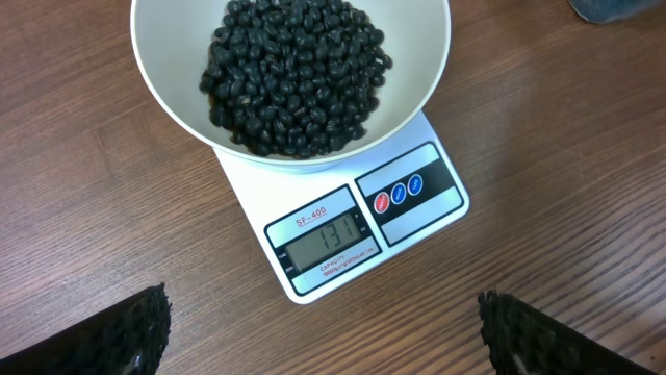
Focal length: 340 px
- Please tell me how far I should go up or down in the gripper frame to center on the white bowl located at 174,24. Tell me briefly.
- Moving 7.2 centimeters up aligns it.
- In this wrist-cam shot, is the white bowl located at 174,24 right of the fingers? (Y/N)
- N
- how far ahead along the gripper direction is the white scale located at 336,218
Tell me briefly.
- The white scale located at 336,218: 13.8 centimeters.
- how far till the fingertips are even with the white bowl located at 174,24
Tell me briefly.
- Around 15.4 centimeters to go.
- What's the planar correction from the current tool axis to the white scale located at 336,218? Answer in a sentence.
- It's 0.2 centimeters to the right and 5.4 centimeters down in the gripper's frame.
